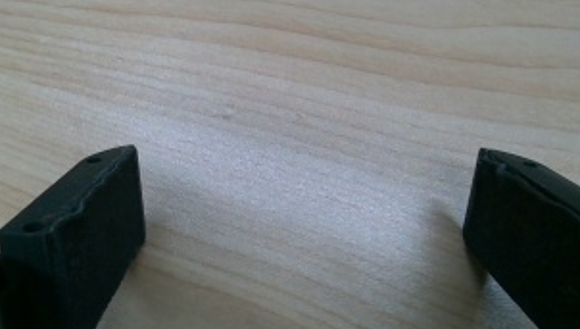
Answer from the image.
Question: If I'm looking through this camera, how far away is the spot at (471, 278)? In cm, please.
Answer: 9.9

Question: So how far away from us is the spot at (206, 291) in this picture? In cm, please.
Answer: 9.5

Question: In terms of distance to the camera, which is greater: the spot at (248, 147) or the spot at (573, 283)?
Answer: spot at (248, 147)

Question: is the spot at (108, 50) more distant from the lens than the spot at (285, 245)
Reply YES or NO.
Answer: YES

Question: Camera-to-spot at (60, 85) range? In cm, please.
Answer: 11.8

Question: distance between the spot at (573, 283) and the spot at (285, 245)? In cm, please.
Answer: 5.6

Question: How distant is the spot at (206, 291) from the spot at (108, 50)? In cm, please.
Answer: 7.9

